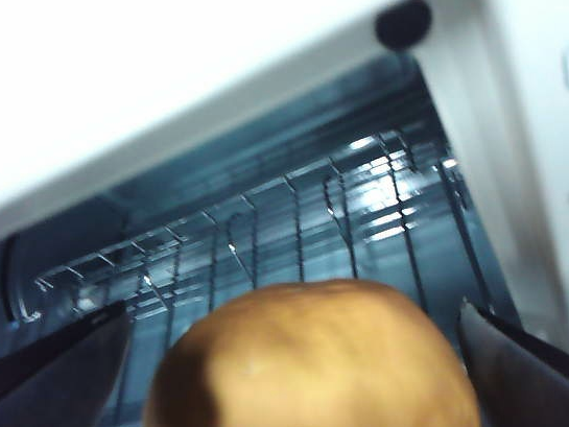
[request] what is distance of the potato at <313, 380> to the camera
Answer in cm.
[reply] 9.5 centimeters
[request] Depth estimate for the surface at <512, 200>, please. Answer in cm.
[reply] 8.8 centimeters
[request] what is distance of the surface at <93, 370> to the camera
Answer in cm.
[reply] 10.9 centimeters
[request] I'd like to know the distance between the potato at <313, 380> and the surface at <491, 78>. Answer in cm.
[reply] 6.4 centimeters
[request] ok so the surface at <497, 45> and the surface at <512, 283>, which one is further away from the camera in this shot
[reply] the surface at <512, 283>
